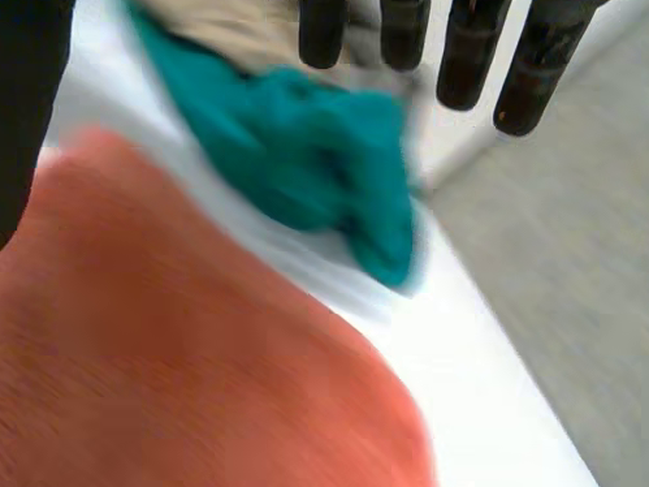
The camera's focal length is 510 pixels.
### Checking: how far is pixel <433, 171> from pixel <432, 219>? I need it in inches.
~3.6 in

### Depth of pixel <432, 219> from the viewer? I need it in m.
~0.861 m

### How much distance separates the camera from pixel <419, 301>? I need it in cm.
~49.5 cm

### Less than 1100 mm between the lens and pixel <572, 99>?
yes

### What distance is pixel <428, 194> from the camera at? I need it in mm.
~911 mm

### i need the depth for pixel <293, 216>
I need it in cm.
~36.5 cm

